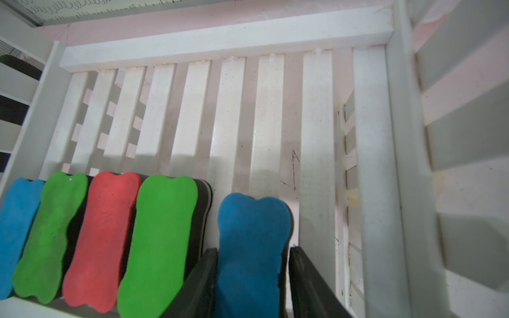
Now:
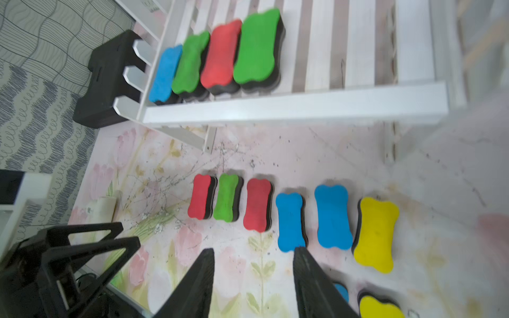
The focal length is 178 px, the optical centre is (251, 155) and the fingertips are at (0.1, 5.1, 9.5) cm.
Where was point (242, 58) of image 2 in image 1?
[134, 270]
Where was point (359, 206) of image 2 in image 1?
out of view
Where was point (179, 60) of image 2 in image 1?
[32, 220]
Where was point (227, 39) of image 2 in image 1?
[113, 212]
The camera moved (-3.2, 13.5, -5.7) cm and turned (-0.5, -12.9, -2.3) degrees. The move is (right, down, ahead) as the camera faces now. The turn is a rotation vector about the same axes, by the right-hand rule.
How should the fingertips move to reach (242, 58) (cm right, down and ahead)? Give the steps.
Match in image 1: (134, 270)
Lens distortion: small
With the camera's turn undone = (134, 270) rotated by (0.5, 12.9, 2.3) degrees = (181, 252)
Disparity in y = 252 − 58 = 194 px
Pixels from centre = 252 − 155 = 97 px
Depth = (focal length × move down − pixels from centre × move ahead) / disparity = (178 × 13.5 − 97 × (-5.7)) / 194 = (2403 − (-552.9)) / 194 = 2955.9 / 194 = 15.2 cm
Right of the camera ≈ -0.7 cm
Down from the camera ≈ -7.7 cm
From the fingertips = (right, down, depth) − fingertips = (-0.7, -7.7, 15.2) − (0.1, 5.1, 9.5) = (-0.8, -12.8, 5.7) cm
Is that point where the fingertips would close? no
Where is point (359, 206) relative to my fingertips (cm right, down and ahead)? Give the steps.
Match in image 1: out of view, so can't triangulate
Estimated depth ≈ 21.3 cm
Right of the camera ≈ 12.9 cm
Down from the camera ≈ 5.6 cm
From the fingertips = (right, down, depth) − fingertips = (12.9, 5.6, 21.3) − (0.1, 5.1, 9.5) = (12.8, 0.5, 11.8) cm
Is that point where the fingertips would close? no
